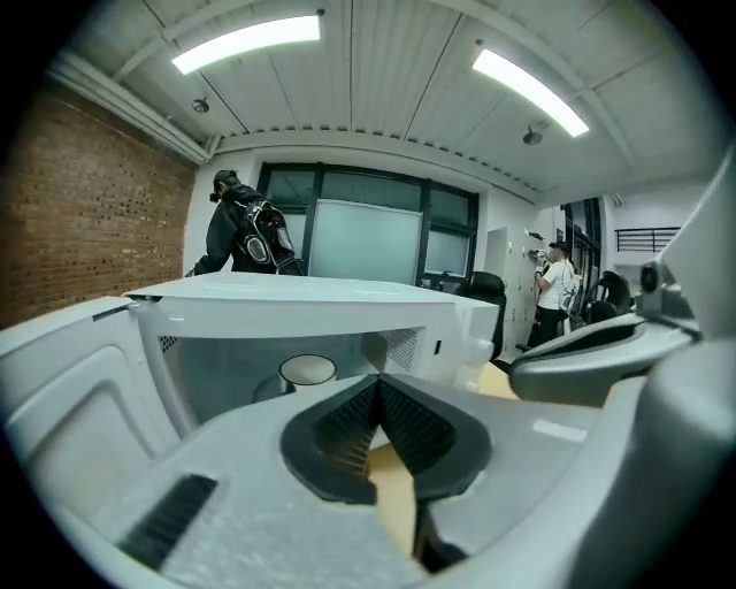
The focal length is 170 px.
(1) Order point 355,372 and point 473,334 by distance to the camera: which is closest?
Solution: Point 473,334
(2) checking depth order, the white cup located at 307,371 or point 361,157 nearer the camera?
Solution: The white cup located at 307,371
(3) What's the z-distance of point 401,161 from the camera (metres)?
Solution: Approximately 2.12 meters
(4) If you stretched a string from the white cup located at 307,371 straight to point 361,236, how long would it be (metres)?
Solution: Approximately 2.51 meters
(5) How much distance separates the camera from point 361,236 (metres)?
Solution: Approximately 2.54 meters
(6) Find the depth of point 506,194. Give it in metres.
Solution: Approximately 2.31 meters
